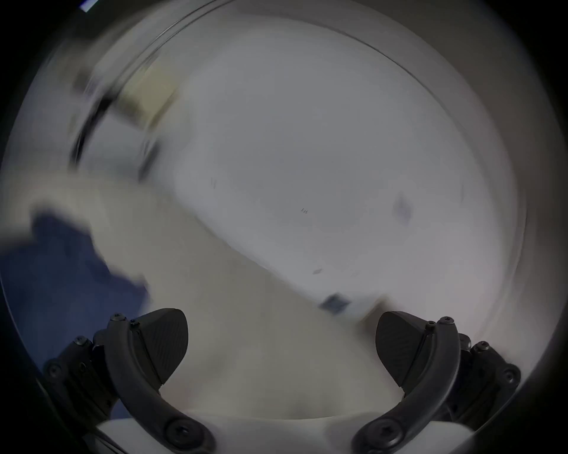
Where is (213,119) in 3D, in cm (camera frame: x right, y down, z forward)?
(-55.4, -84.6, 106.4)

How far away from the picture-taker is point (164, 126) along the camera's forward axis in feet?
3.43

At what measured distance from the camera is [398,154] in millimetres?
1125

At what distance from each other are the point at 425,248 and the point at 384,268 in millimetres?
521

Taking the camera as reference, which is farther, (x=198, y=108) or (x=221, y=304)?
(x=198, y=108)

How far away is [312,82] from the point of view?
1047 millimetres

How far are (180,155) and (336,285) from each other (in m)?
1.58

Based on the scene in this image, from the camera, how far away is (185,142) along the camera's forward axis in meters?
1.07

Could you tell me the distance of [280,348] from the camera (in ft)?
1.50

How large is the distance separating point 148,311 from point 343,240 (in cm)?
116.9

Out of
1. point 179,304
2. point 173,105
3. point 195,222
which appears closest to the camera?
point 179,304

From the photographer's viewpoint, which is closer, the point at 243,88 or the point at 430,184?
the point at 243,88

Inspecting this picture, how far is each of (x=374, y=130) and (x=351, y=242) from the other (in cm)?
94.0

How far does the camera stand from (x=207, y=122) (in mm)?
1063

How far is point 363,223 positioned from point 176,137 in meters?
1.63

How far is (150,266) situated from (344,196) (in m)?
1.17

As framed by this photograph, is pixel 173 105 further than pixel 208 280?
Yes

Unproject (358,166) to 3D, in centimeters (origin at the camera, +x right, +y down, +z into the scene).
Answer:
(55.5, -45.9, 112.8)

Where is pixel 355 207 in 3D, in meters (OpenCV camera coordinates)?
(0.516, -0.152, 1.154)

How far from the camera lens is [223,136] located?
3.537ft

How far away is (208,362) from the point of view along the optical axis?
0.846ft

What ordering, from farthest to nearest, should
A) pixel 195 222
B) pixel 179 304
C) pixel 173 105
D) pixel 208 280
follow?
pixel 173 105 → pixel 195 222 → pixel 208 280 → pixel 179 304

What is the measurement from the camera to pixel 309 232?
1.15 m
